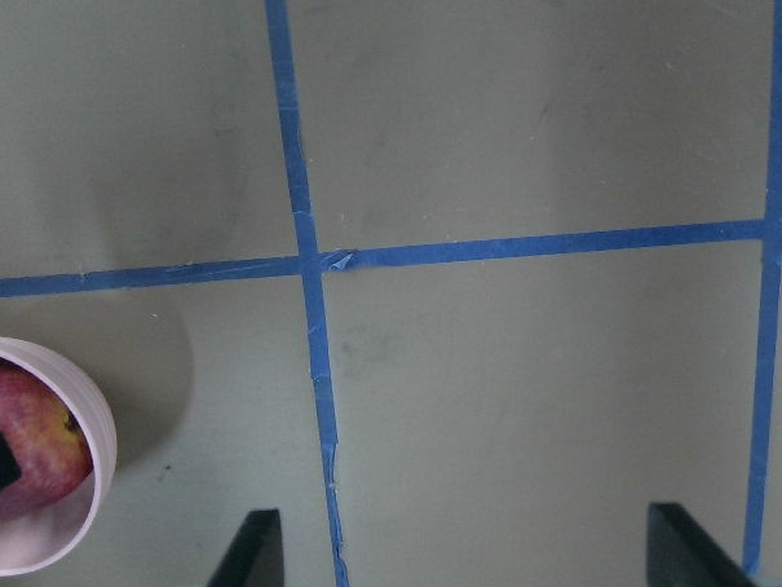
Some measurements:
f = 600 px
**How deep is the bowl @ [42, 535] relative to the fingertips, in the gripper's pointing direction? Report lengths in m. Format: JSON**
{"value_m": 0.132}

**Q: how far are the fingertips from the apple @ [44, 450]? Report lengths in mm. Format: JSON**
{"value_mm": 208}

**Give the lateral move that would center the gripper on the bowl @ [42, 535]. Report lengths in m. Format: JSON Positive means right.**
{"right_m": -0.202}

